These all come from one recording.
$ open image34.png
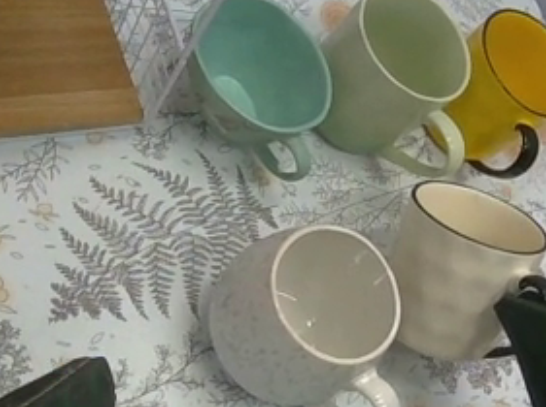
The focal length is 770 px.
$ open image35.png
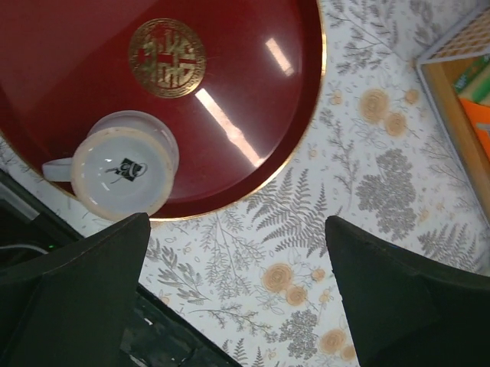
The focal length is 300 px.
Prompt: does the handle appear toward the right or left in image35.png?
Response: Left.

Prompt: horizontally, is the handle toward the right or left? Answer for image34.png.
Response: Right.

